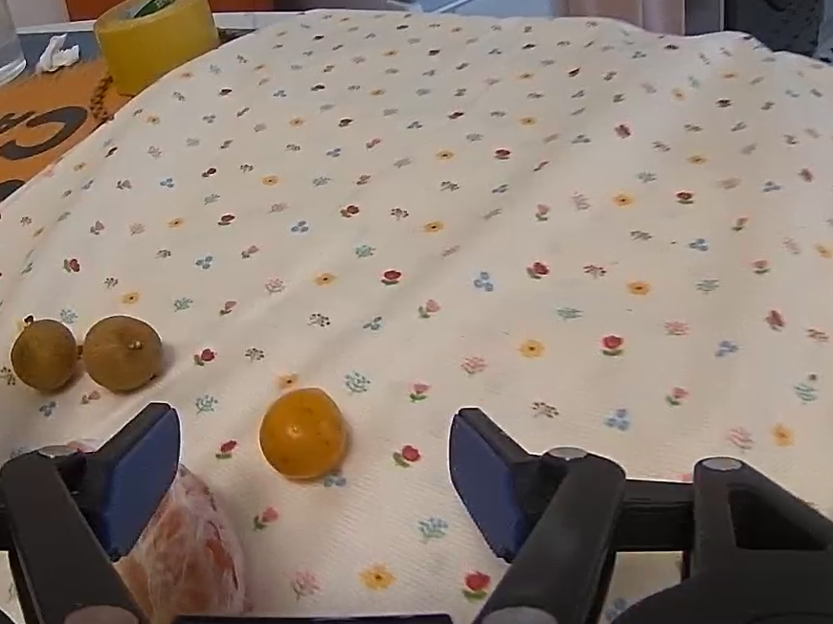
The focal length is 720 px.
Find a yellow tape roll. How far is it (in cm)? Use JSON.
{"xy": [161, 29], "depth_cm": 42.9}
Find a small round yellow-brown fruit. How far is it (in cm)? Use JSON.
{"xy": [44, 357], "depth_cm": 24.3}
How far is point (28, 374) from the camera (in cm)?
24.4
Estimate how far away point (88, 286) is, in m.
0.293
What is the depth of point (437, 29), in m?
0.422
